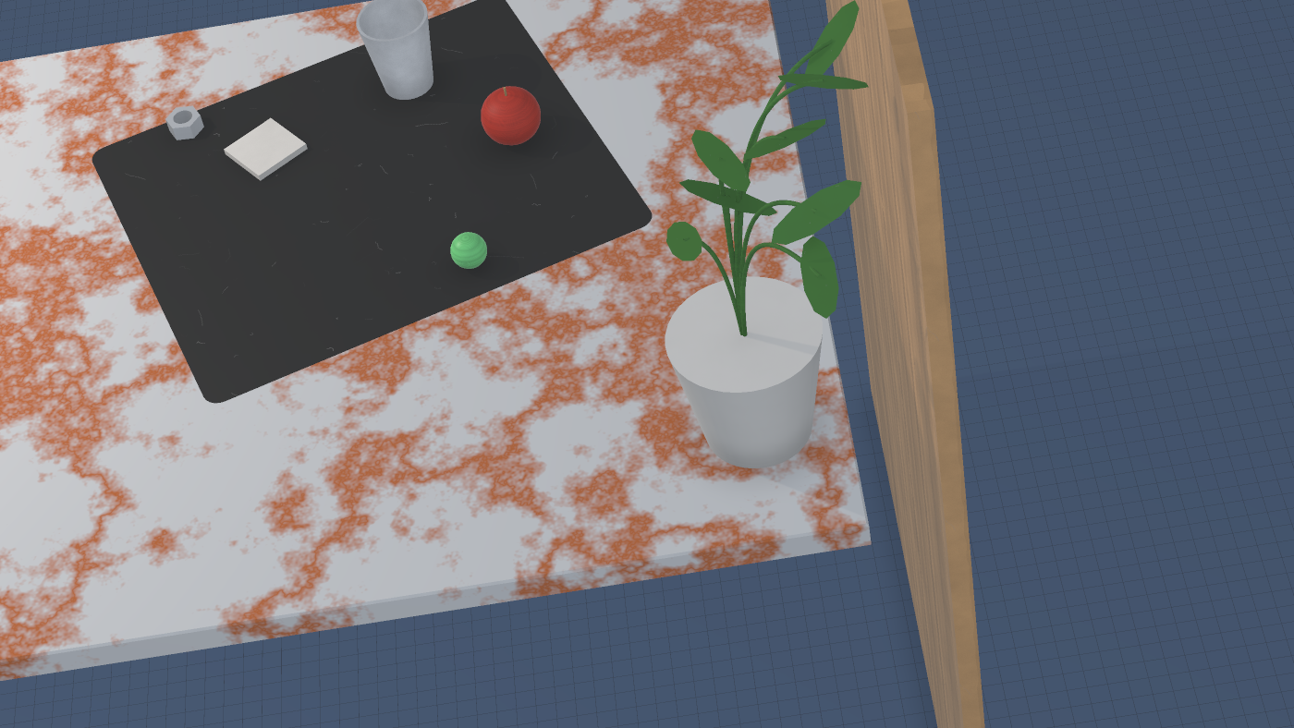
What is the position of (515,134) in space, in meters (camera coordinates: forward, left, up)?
(2.781, 0.132, 0.230)

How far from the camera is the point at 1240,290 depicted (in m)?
3.58

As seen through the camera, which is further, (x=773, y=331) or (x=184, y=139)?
(x=184, y=139)

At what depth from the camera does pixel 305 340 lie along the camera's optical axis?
2.67 metres

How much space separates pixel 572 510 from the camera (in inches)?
97.43

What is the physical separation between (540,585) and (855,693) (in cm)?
88.0

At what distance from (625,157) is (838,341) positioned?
0.89m

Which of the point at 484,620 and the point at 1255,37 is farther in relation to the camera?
the point at 1255,37

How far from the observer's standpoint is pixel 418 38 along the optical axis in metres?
2.83

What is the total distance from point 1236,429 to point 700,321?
1199 mm

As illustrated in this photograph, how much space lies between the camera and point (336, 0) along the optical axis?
4233mm

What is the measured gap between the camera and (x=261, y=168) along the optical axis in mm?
2832

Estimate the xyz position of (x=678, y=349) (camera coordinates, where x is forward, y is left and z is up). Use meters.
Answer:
(2.418, -0.028, 0.012)

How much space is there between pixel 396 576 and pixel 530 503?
137 millimetres

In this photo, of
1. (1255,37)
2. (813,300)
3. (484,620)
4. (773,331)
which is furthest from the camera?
(1255,37)

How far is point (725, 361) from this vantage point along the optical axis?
2.40 metres

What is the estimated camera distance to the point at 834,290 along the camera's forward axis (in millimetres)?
2183

